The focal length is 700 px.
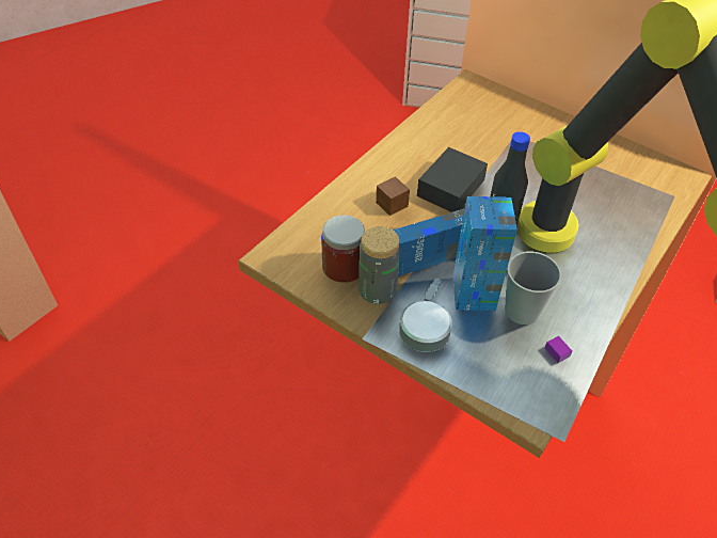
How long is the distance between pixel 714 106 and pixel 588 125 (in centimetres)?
22.5

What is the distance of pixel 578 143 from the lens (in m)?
1.103

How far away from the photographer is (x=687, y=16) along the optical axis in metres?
0.840

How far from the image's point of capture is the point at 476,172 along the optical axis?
1.359 meters

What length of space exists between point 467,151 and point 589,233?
31.8 cm

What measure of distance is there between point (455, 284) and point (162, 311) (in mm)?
1370

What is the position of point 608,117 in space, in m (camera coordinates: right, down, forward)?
(0.375, -0.227, 1.033)

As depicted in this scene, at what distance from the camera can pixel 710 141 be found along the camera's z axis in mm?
882

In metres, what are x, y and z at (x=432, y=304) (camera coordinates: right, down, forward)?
(0.123, 0.059, 1.157)

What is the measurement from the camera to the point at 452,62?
9.333 ft

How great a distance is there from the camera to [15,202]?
8.636 feet

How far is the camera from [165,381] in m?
2.139

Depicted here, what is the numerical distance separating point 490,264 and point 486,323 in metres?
0.124

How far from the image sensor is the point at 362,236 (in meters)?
1.124

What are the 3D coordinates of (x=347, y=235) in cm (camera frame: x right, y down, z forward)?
(-1.8, -5.6, 117.0)

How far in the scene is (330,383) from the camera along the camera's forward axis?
7.017 ft

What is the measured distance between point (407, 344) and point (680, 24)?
60.7 centimetres

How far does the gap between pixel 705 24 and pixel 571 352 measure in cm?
52.7
